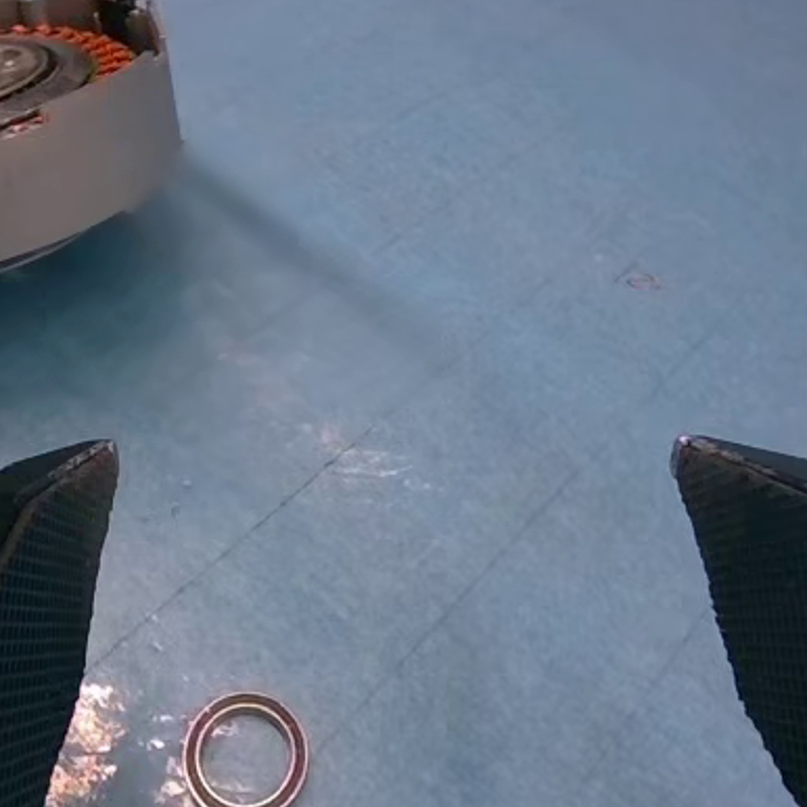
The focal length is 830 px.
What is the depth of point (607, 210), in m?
0.24
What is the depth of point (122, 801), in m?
0.14
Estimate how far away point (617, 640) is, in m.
0.16
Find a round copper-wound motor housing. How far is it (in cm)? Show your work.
Position in the image: (245, 703)
Edges: (185, 758), (308, 758)
Size in the image = 308 - 185 = 123 px
Physical size: about 2.1 cm
Depth = focal length * physical size / size in the image = 830 * 2.1 / 123 = 14.2 cm
